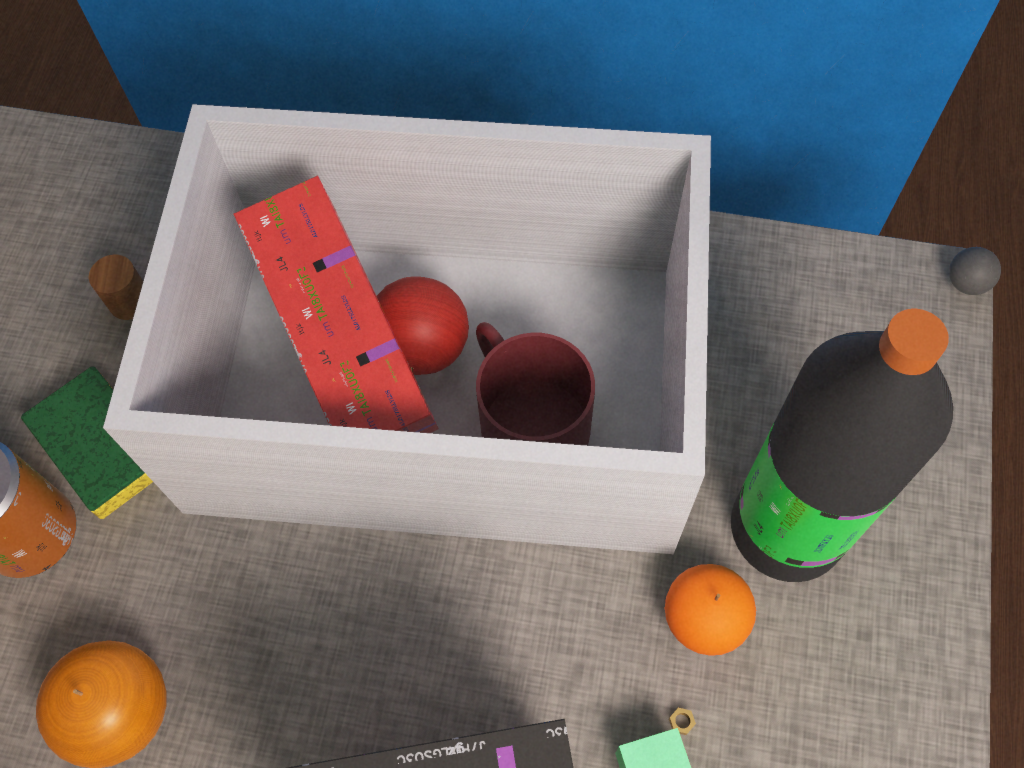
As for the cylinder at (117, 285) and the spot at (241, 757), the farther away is the cylinder at (117, 285).
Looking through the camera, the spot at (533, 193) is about 0.834 m away.
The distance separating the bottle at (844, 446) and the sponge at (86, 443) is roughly 0.569 m.
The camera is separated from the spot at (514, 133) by 0.778 m.
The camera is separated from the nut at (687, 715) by 0.760 m.
